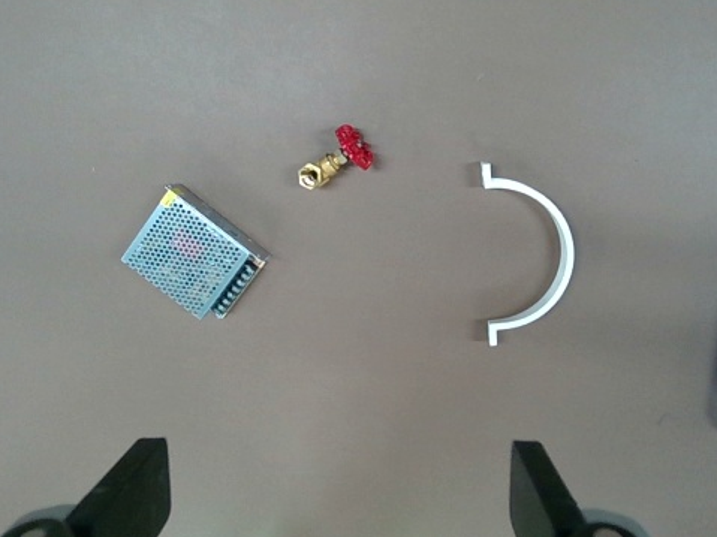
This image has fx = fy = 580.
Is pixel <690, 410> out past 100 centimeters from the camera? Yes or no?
No
